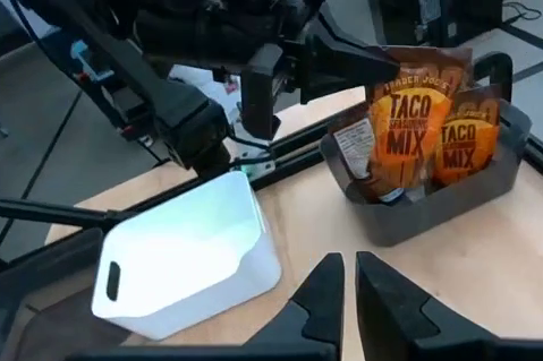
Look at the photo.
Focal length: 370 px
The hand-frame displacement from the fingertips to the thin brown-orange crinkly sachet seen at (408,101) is 6.8 centimetres right, 2.9 centimetres up and 21.3 centimetres forward.
